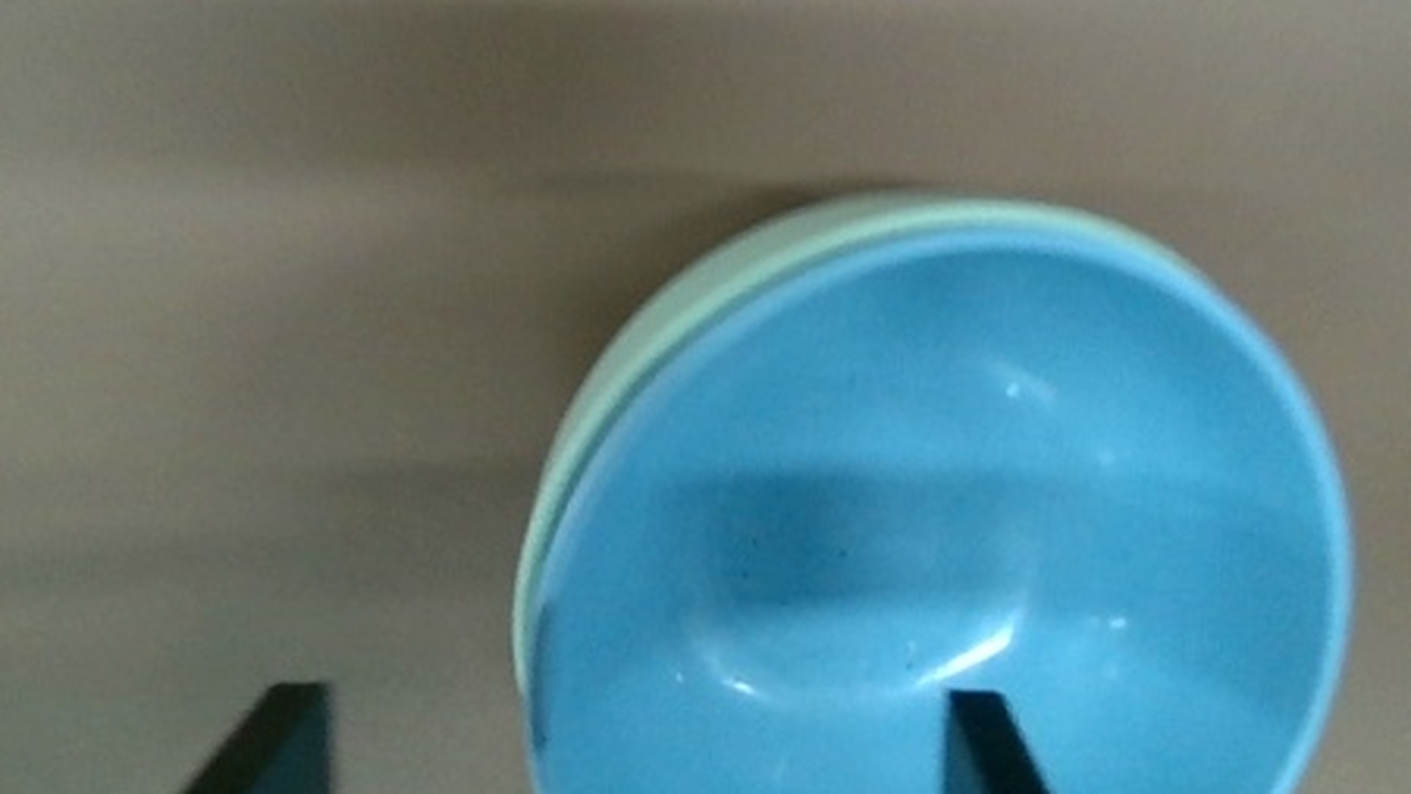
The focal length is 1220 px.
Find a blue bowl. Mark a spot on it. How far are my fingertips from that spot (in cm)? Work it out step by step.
Where the fingertips would meet: at (638, 730), depth ≈ 16.4 cm
Blue bowl: at (979, 447), depth ≈ 24.6 cm
Ahead = object depth - fingertip depth = 24.6 - 16.4 = 8.2 cm
Right of the fingertips ≈ 6.4 cm
Down from the fingertips ≈ -2.7 cm
Distance = sqrt(ahead^2 + right^2 + down^2) = sqrt(8.2^2 + 6.4^2 + (-2.7)^2) = 10.7 cm
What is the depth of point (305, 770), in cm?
14.6
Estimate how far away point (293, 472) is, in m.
0.230
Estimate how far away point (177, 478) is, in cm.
22.5
